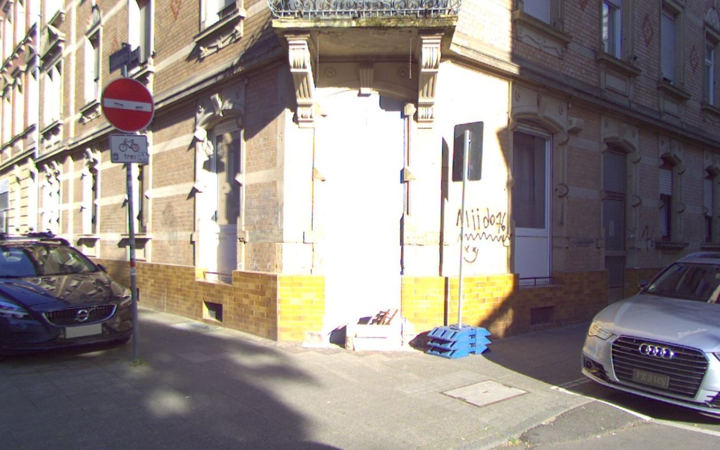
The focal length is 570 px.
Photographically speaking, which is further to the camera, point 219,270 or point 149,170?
point 149,170

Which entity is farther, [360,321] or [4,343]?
[360,321]

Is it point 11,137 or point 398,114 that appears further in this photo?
point 11,137

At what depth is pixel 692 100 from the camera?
1404 cm

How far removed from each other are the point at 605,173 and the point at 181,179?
26.8 ft

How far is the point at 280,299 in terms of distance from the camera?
25.9ft

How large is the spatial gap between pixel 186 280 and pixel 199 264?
46 centimetres

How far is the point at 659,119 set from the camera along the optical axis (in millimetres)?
12281

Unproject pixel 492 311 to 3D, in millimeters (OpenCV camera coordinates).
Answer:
(1967, 1239, 8438)

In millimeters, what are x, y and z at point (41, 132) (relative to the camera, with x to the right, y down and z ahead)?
(-10814, -2998, 18995)

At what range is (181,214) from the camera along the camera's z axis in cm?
1078

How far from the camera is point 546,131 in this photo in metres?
10.0

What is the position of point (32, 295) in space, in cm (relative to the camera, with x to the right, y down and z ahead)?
(-386, 80, 656)

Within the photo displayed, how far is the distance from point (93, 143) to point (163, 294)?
20.0 ft

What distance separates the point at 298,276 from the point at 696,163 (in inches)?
443

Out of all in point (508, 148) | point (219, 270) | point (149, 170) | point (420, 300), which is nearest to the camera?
point (420, 300)

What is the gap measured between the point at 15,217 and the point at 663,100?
23.6 metres

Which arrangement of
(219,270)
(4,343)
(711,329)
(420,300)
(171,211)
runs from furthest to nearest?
(171,211) → (219,270) → (420,300) → (4,343) → (711,329)

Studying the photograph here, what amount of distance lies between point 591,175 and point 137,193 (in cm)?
974

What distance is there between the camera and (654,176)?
12457 mm

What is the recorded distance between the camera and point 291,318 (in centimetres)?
789

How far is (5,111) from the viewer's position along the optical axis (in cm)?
2528

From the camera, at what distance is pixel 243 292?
8712 millimetres
